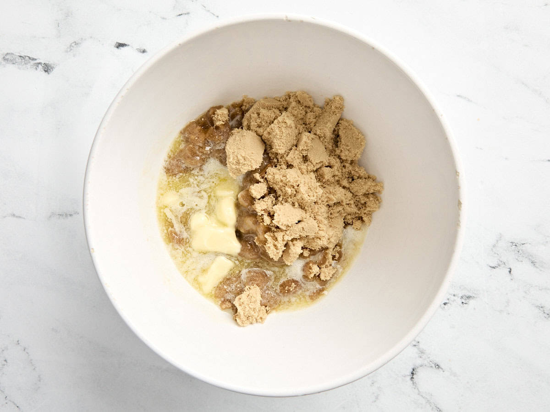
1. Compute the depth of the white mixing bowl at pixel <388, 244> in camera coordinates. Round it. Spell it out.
Thirty-eight centimetres.
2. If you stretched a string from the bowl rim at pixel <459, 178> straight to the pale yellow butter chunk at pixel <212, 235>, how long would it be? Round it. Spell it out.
Seventeen centimetres.
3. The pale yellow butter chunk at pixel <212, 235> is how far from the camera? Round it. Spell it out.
Thirty-nine centimetres.
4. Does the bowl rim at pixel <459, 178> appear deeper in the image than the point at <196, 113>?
No.
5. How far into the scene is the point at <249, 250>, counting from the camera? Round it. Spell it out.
Thirty-nine centimetres.
